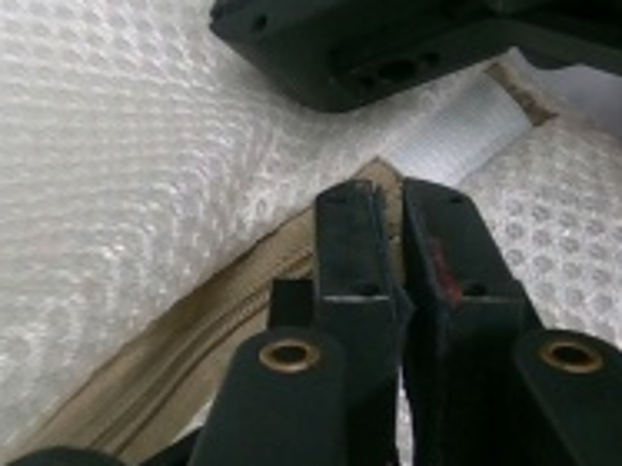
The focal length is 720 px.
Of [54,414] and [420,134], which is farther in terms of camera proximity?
[420,134]

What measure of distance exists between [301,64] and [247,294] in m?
0.038

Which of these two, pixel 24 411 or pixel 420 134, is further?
pixel 420 134

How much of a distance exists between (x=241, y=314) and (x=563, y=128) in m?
0.073

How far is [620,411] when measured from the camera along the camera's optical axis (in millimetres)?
62

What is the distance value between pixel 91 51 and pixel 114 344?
6.2 cm

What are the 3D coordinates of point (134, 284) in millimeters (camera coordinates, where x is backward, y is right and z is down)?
(-115, -28, 8)

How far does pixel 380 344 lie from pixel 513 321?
0.014 meters

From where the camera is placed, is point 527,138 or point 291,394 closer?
point 291,394

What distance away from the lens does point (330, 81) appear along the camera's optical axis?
117mm

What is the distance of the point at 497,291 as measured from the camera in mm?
77

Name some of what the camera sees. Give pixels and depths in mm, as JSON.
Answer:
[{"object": "zipper", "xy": [161, 357], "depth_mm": 115}]

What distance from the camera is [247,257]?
0.126 m

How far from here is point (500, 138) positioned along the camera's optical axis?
0.138 meters

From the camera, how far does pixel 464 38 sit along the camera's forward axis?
101 millimetres

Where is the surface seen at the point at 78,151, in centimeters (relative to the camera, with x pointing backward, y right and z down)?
(-12.9, -4.2, -1.5)

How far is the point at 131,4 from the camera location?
5.76 inches

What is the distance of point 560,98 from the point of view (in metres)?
0.151
